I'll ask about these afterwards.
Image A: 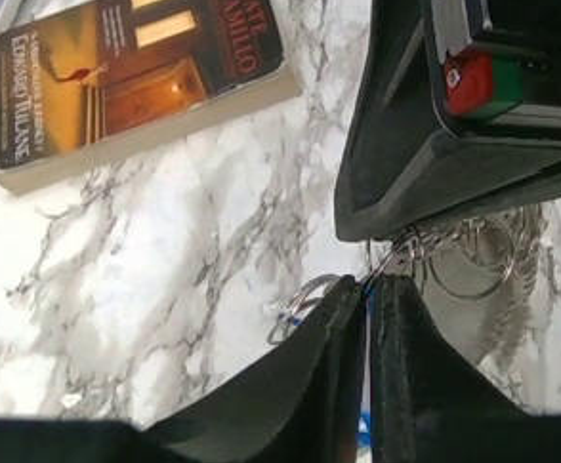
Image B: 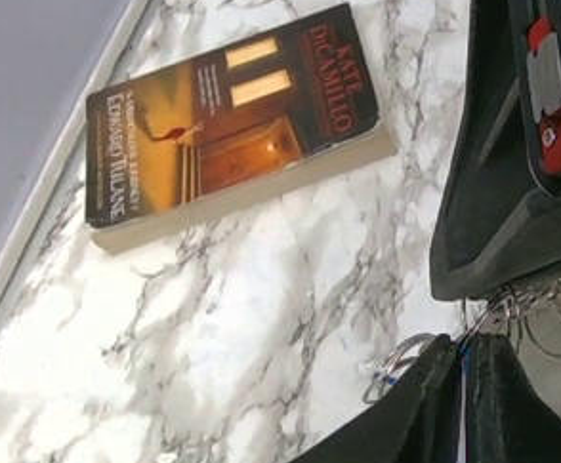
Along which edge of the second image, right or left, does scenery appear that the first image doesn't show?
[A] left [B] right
[A]
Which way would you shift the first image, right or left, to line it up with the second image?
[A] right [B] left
[A]
